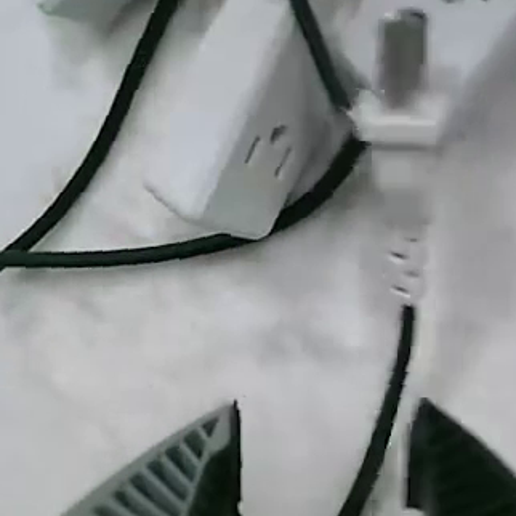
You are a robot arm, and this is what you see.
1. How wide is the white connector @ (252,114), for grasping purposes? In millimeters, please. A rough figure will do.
34 millimetres, roughly.
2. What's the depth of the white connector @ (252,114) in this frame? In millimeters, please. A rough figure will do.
Maybe 151 millimetres.
